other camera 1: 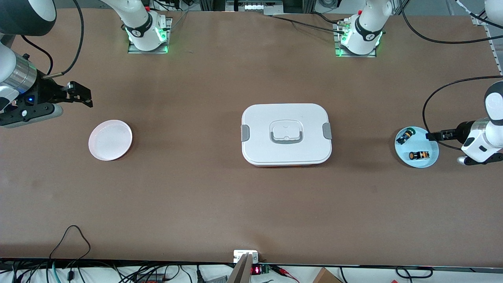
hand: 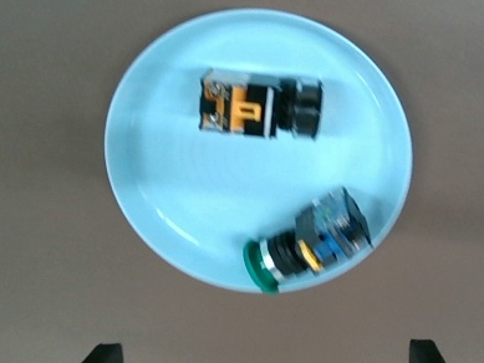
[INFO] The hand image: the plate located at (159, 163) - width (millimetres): 186
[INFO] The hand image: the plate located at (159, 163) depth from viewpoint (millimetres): 308
